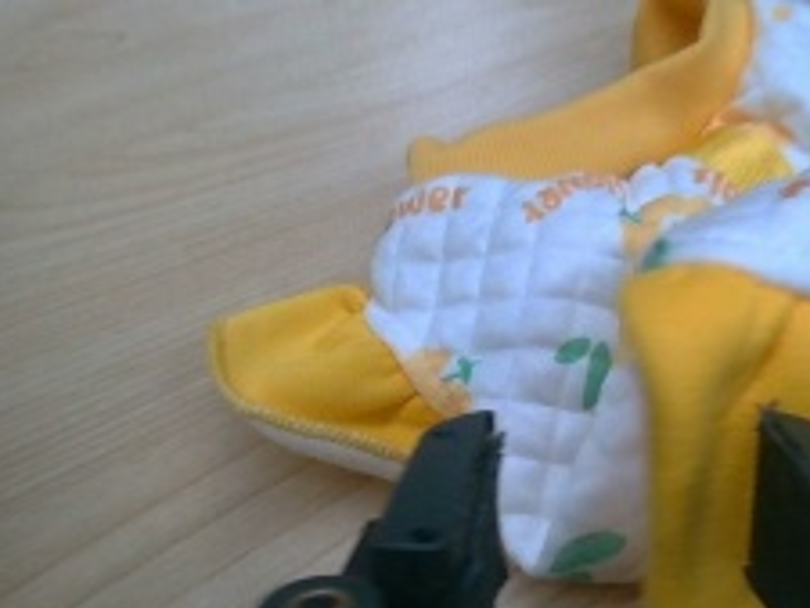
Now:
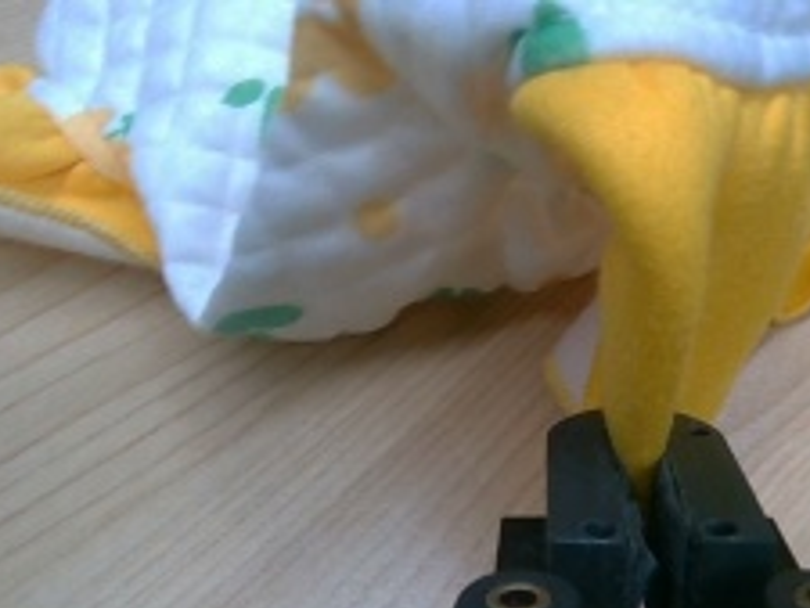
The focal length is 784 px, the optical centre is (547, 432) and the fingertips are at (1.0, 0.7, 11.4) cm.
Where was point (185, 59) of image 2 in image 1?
[520, 310]
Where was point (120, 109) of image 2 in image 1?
[455, 352]
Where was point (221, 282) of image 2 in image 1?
[551, 530]
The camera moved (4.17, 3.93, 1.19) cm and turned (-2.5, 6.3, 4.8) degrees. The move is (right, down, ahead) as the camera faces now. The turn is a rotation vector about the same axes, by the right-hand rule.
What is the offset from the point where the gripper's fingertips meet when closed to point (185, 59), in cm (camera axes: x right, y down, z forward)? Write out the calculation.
Same point in image 1: (520, 310)
Lens distortion: small
Corrected for the turn = (520, 310) rotated by (2.5, -6.3, -4.8) degrees = (421, 280)
Parallax in x = 421 - 185 = 236 px
Pixels from centre = 421 - 547 = -126 px
Depth = (focal length · move right - pixels from centre · move ahead) / parallax = (784 · 4.17 - (-126) · 1.19) / 236 = (3269.28 - (-149.94)) / 236 = 3419.22 / 236 = 14.5 cm
Right of the camera = (x - centre x) · depth / focal length = (185 - 547) · 14.5 / 784 = -6.7 cm
Down from the camera = (y - centre y) · depth / focal length = (59 - 432) · 14.5 / 784 = -6.9 cm
From the fingertips = (right, down, depth) - fingertips = (-6.7, -6.9, 14.5) - (1.0, 0.7, 11.4) = (-7.7, -7.6, 3.1) cm
Between the fingers? no
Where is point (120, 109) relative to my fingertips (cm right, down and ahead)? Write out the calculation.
Same point in image 1: (455, 352)
Lens distortion: small
Corrected for the turn = (455, 352) rotated by (2.5, -6.3, -4.8) degrees = (357, 327)
Parallax in x = 357 - 120 = 237 px
Pixels from centre = 357 - 547 = -190 px
Depth = (focal length · move right - pixels from centre · move ahead) / parallax = (784 · 4.17 - (-190) · 1.19) / 237 = (3269.28 - (-226.1)) / 237 = 3495.38 / 237 = 14.7 cm
Right of the camera ≈ -8.1 cm
Down from the camera ≈ -6.2 cm
From the fingertips = (right, down, depth) - fingertips = (-8.1, -6.2, 14.7) - (1.0, 0.7, 11.4) = (-9.1, -6.9, 3.3) cm
Between the fingers? no
